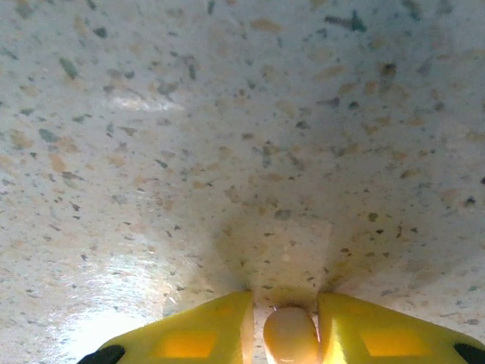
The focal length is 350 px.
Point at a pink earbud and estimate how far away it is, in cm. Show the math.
Location: (291, 341)
Edges: (265, 346), (317, 339)
Apparent size = √((317 − 265)² + (346 − 339)²) = 52 px
True size ≈ 1.3 cm
Depth = focal length × true size ÷ apparent size = 350 × 1.3 ÷ 52 = 8.8 cm
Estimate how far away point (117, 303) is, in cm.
10.1
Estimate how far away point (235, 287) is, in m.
0.09
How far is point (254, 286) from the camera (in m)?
0.09
